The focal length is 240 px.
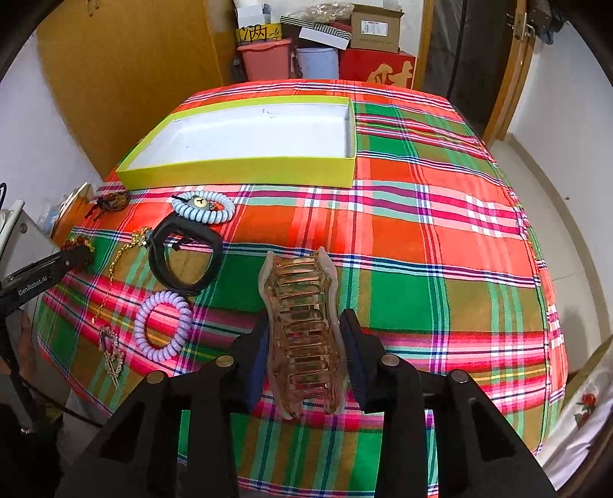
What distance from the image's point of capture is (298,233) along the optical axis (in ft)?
0.59

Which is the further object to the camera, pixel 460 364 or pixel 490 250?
pixel 490 250

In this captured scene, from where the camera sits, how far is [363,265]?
0.17 m

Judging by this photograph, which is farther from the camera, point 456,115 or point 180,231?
point 456,115

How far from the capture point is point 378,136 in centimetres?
25.4

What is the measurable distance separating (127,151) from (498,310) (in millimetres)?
1262

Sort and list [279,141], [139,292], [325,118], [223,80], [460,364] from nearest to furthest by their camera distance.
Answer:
[460,364]
[139,292]
[279,141]
[325,118]
[223,80]

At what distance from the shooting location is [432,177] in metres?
0.21

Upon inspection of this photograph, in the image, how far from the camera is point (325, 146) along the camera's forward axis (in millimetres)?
241

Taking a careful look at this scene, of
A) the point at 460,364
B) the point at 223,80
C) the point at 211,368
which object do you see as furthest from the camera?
the point at 223,80

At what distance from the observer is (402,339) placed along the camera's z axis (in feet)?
0.44

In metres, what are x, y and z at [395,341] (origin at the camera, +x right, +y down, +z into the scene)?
(0.057, 0.053, 0.134)

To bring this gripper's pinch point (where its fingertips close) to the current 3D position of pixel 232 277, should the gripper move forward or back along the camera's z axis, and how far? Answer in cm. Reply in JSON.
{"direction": "forward", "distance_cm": 3.5}

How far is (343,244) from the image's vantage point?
17.4 centimetres

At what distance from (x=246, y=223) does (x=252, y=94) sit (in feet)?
1.08

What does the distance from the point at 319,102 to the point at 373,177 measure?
14.3cm

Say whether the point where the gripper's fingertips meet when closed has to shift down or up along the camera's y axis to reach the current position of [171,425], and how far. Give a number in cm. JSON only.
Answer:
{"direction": "down", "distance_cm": 1.6}

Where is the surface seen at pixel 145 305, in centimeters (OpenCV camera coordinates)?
(-12.1, 3.7, 14.6)

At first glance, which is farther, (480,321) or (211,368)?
(480,321)

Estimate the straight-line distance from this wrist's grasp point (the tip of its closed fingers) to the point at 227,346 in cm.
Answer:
5.6

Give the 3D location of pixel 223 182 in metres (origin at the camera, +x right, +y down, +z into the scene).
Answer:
(-0.079, -0.072, 0.212)

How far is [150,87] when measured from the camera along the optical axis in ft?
1.81

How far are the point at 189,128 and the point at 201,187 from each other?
6.52 inches

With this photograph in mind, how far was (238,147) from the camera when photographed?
0.25m

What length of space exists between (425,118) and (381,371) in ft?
1.22

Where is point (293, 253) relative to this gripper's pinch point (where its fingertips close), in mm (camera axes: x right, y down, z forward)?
(-9, -39, 42)

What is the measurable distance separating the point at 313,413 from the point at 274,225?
0.459 ft
